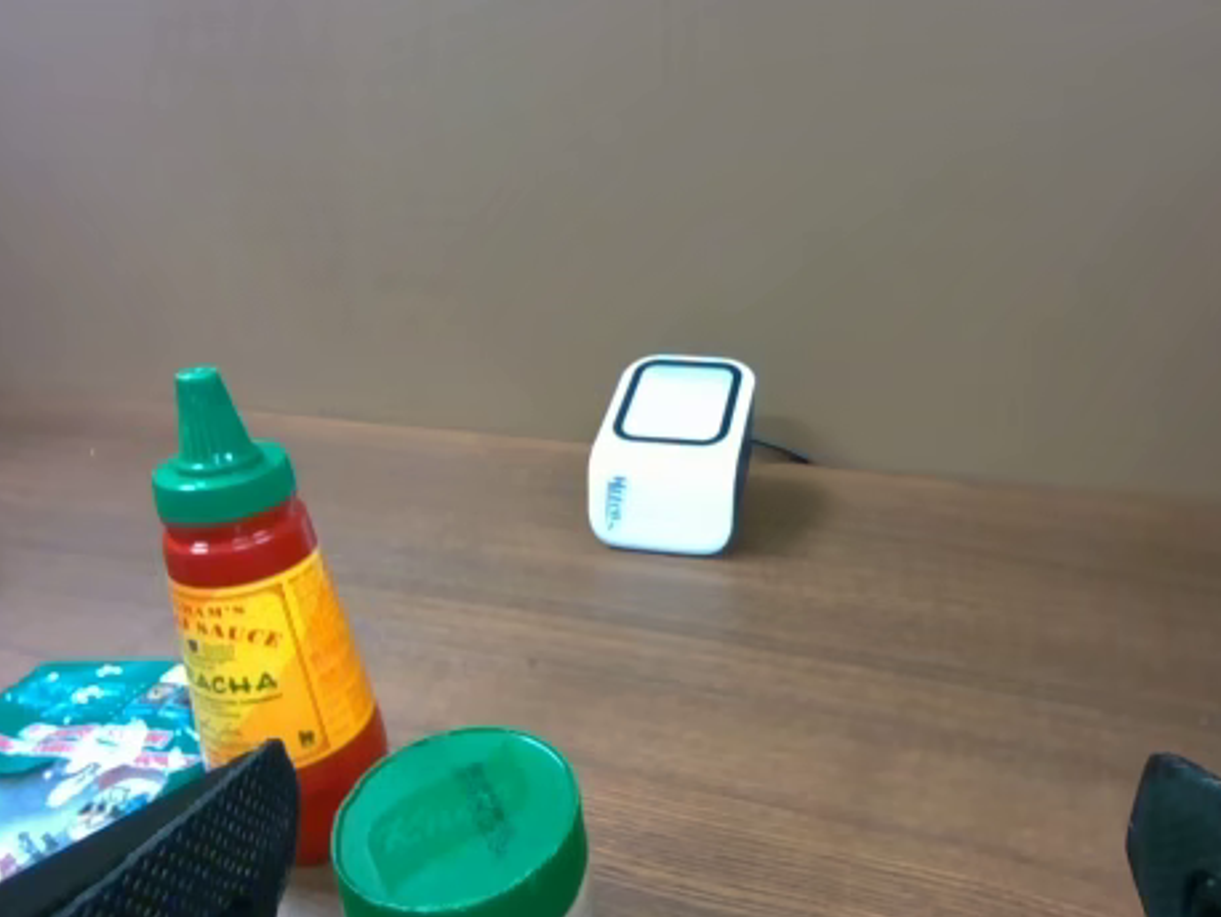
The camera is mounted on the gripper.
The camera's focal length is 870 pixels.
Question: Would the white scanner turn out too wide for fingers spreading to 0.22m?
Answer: no

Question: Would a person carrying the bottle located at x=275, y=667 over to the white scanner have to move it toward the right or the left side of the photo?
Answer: right

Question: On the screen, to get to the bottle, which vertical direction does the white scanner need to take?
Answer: down

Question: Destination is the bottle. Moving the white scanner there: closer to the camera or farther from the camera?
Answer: closer

